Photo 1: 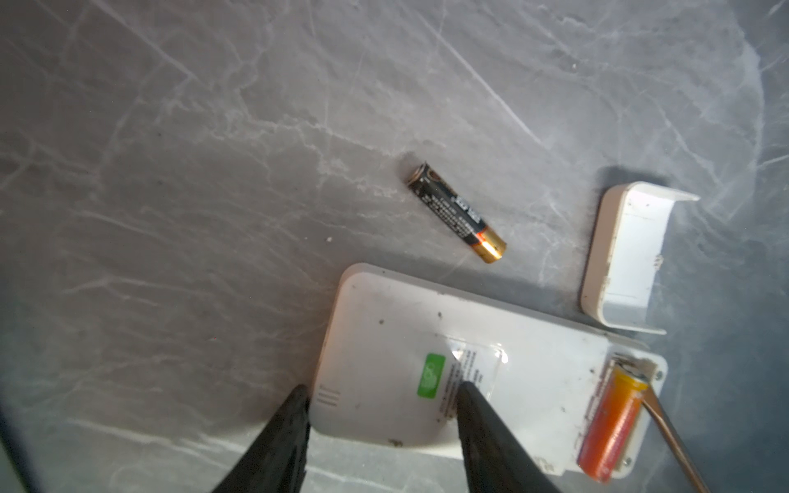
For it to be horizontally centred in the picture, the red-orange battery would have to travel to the left.
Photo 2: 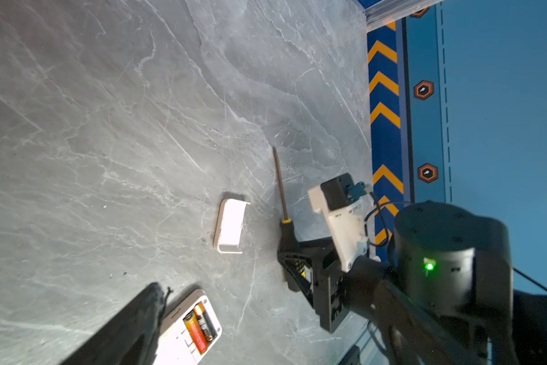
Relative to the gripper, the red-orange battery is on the left.
